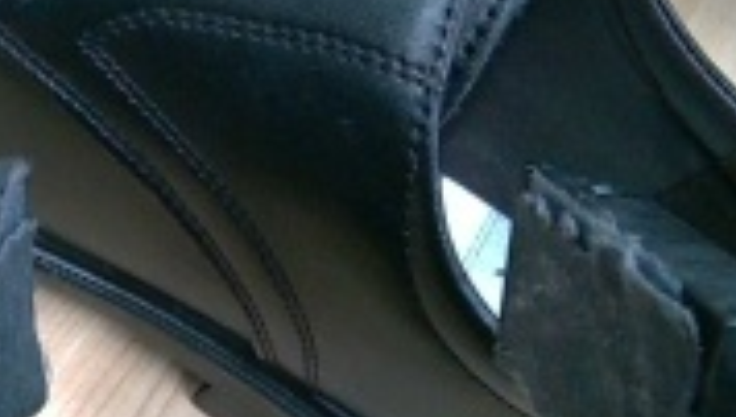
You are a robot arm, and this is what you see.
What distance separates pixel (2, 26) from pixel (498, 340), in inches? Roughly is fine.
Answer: 3 in
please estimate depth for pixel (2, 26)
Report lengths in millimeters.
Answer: Roughly 133 mm from the viewpoint.
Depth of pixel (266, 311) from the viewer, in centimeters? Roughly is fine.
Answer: Somewhere near 15 cm.
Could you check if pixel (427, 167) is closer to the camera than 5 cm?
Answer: No
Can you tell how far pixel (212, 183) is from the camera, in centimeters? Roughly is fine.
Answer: Pixel (212, 183) sits about 13 cm away.
